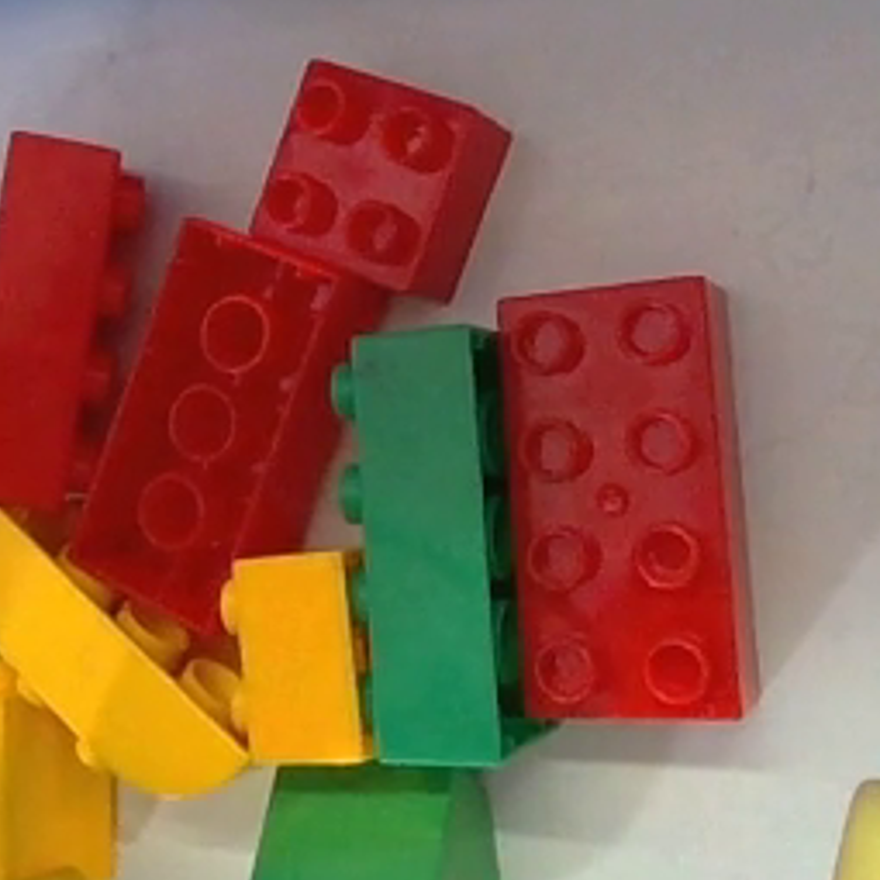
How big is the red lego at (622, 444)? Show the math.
Real size ≈ 6.2 cm
Opposite edges: (610, 286), (643, 716)
Size in the image = √((643 − 610)² + (716 − 286)²) = 431 px
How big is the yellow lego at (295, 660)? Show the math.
Real size ≈ 3.1 cm
Opposite edges: (285, 558), (306, 764)
Size in the image = √((306 − 285)² + (764 − 558)²) = 207 px
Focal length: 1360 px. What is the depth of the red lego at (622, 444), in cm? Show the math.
Depth = focal length × real size ÷ size in the image = 1360 × 6.2 ÷ 431 = 19.6 cm
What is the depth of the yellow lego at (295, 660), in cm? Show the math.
Depth = focal length × real size ÷ size in the image = 1360 × 3.1 ÷ 207 = 20.4 cm
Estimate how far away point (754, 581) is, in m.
0.207
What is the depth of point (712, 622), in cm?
18.8
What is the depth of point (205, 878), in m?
0.245
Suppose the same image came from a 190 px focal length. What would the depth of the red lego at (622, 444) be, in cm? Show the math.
Depth = focal length × real size ÷ size in the image = 190 × 6.2 ÷ 431 = 2.7 cm
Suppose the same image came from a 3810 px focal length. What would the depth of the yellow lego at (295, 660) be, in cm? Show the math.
Depth = focal length × real size ÷ size in the image = 3810 × 3.1 ÷ 207 = 57.1 cm
